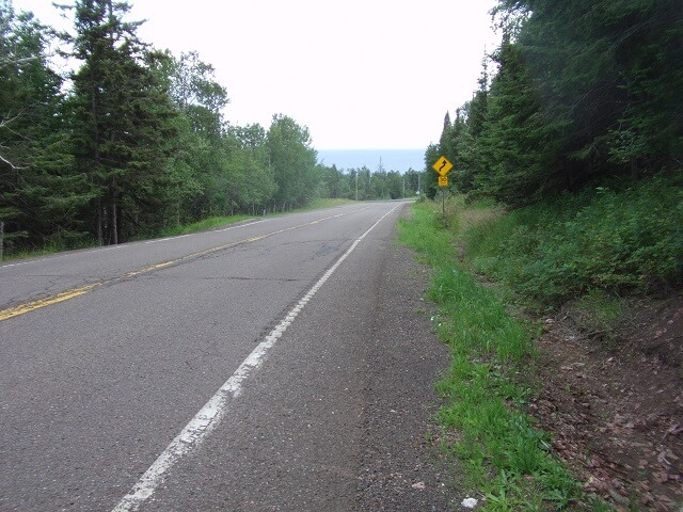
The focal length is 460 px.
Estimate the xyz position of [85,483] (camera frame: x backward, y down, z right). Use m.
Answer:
(-2.54, 1.26, -1.41)

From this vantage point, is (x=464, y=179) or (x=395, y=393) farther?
(x=464, y=179)

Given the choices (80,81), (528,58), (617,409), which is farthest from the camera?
(80,81)

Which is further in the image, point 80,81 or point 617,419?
point 80,81

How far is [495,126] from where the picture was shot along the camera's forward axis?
12117mm

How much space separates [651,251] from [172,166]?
937 inches

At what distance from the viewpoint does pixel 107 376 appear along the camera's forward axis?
13.0 ft

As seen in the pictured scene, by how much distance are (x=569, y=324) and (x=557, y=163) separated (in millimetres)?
5394

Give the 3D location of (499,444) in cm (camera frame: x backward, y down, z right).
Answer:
(-294, 120, 101)

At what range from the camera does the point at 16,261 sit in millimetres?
10859

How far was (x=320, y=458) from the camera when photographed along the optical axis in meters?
2.87

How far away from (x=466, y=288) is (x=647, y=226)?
8.12 ft

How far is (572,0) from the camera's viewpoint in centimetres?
650

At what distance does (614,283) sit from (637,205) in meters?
1.91

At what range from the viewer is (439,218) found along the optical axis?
22016mm

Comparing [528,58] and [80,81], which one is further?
[80,81]

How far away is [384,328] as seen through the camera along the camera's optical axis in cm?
565

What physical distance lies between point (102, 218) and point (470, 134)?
19507 millimetres

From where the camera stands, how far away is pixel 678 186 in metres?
6.22

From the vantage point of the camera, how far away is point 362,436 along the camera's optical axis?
3125 mm

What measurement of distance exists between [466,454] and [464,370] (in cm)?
130

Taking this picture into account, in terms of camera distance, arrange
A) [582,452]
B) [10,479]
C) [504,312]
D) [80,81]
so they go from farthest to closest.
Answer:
[80,81] → [504,312] → [582,452] → [10,479]

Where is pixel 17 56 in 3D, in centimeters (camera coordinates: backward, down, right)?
(-1777, -771, -1248)
